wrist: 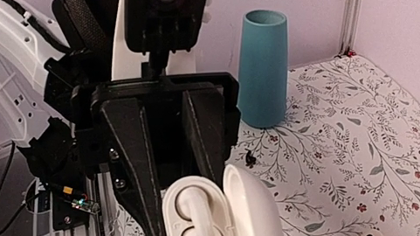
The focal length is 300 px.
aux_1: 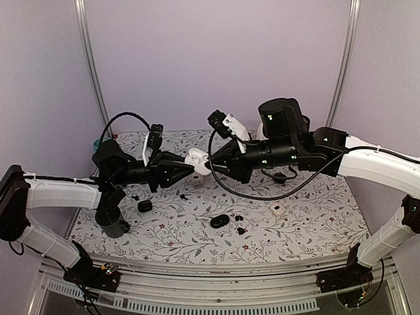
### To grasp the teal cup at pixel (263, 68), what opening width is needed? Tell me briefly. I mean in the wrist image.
8.4 cm

